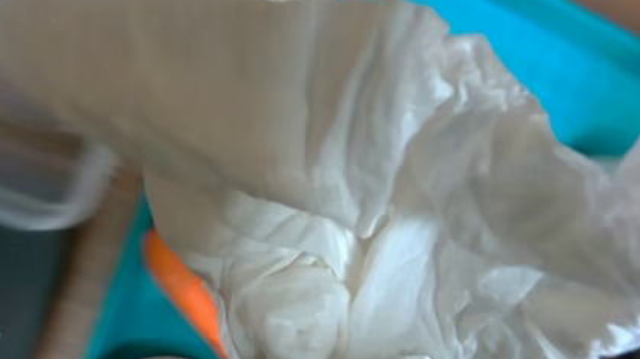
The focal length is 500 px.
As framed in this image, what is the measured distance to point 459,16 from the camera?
28.7cm

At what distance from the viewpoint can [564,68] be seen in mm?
300

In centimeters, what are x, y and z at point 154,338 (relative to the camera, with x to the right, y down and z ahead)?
(-10.3, 9.9, 30.3)

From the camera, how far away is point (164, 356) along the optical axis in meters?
0.30

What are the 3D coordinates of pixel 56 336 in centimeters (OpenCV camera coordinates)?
(-16.3, 9.7, 29.8)

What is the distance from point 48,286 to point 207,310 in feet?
0.33

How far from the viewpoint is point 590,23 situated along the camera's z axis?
0.934ft

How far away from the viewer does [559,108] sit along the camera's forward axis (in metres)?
0.30

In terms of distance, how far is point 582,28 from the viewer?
0.29 metres

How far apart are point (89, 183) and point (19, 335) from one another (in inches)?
6.61

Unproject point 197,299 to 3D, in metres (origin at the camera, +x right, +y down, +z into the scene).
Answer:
(-0.068, 0.067, 0.271)

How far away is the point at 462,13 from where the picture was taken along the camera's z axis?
0.29 metres

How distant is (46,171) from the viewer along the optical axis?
279mm

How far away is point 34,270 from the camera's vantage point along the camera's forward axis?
0.936 ft

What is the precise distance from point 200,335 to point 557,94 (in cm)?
26.2

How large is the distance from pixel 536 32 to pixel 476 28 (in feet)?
0.12
